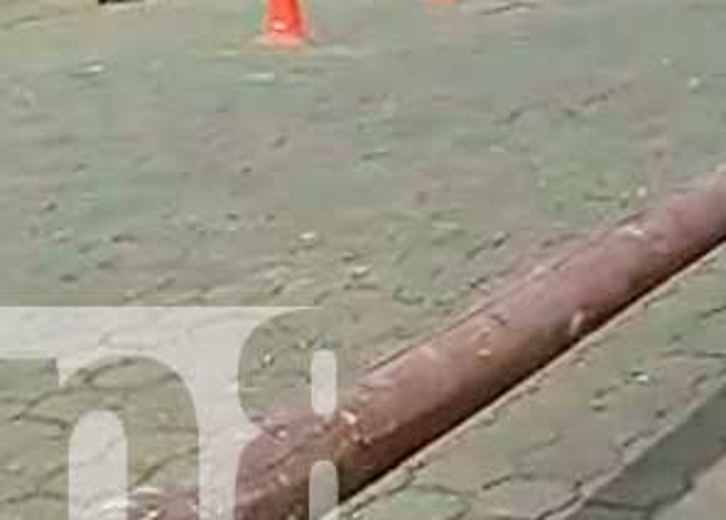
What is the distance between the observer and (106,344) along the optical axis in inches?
255

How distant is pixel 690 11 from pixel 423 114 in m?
4.24

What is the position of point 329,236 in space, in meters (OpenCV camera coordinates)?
(-0.12, -0.09, 7.81)

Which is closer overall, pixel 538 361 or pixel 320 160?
pixel 538 361

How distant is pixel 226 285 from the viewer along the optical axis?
714 centimetres

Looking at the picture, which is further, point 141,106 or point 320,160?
point 141,106

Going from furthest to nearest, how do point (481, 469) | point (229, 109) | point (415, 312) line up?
point (229, 109) → point (415, 312) → point (481, 469)

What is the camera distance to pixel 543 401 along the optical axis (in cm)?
568

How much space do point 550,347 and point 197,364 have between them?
7.20 ft

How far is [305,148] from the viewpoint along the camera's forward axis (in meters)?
9.77

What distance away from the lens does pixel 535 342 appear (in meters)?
4.11

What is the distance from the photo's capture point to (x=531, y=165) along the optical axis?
899 cm

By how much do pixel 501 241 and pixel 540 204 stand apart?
62 cm

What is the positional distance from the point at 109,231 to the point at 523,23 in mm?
6627

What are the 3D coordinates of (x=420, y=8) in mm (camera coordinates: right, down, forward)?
(427, -1863, 15568)

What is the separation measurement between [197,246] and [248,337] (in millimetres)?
1351

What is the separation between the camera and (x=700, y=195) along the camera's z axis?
5.28m

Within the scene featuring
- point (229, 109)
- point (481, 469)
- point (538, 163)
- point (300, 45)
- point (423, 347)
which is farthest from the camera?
point (300, 45)

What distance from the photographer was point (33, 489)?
5.15 meters

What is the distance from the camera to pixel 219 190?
29.1ft

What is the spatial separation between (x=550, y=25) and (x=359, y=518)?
9.45m

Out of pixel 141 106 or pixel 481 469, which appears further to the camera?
pixel 141 106

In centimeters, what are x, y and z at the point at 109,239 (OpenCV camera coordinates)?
(-97, -8, 802)
